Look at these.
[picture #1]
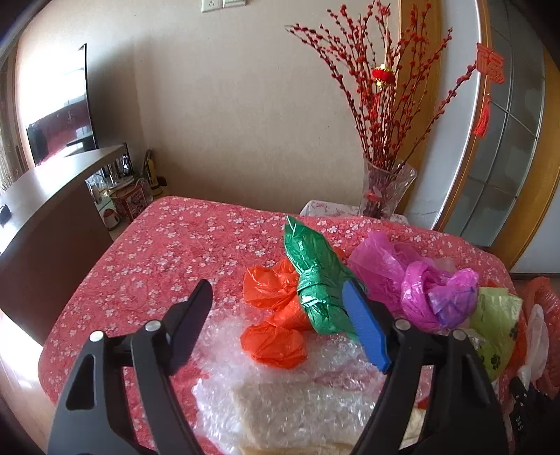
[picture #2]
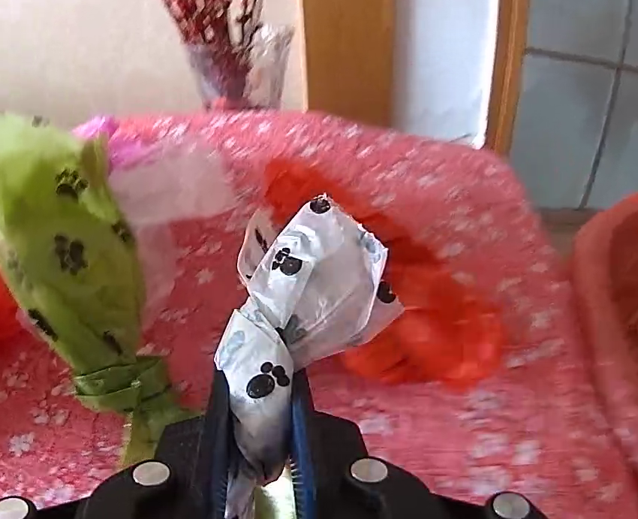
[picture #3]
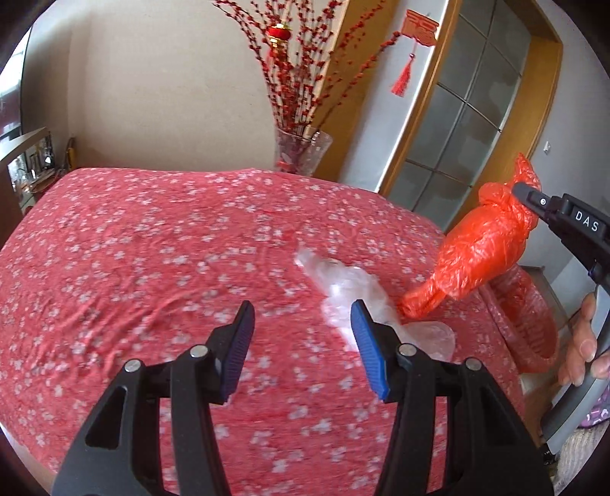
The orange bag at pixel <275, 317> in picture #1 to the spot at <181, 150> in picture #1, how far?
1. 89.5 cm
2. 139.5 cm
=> 1.
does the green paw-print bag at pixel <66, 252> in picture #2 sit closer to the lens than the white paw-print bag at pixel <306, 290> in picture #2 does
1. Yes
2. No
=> 2.
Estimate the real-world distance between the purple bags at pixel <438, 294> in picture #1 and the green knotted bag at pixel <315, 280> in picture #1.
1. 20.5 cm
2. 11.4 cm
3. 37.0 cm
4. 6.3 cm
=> 2.
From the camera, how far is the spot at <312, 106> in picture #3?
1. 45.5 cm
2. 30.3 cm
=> 1.
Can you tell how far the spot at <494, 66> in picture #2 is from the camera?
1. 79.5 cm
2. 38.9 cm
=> 1.
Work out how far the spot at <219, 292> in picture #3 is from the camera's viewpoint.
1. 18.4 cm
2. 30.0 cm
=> 1.
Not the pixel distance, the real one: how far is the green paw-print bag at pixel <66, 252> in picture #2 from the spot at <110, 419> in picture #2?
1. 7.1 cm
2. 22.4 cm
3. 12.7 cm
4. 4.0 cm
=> 1.
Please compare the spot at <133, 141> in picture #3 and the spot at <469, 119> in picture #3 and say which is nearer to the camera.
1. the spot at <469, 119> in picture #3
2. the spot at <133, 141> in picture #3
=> 2.
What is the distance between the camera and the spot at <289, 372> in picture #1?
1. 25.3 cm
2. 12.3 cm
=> 2.
